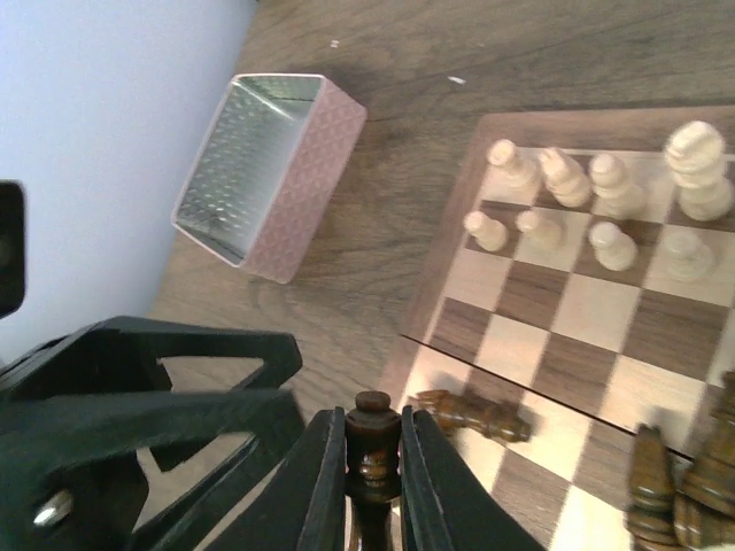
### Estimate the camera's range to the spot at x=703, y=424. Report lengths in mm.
163

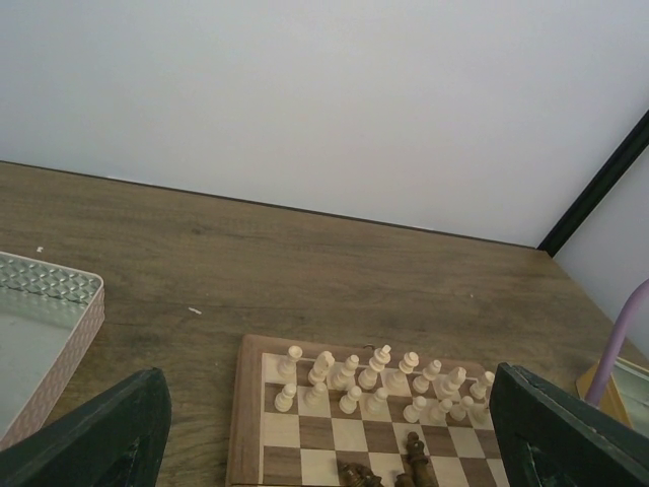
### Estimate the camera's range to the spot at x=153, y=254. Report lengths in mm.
482

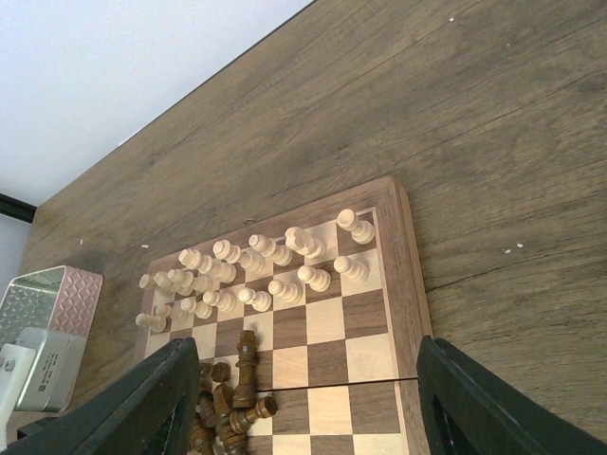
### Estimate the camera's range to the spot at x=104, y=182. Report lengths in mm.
623

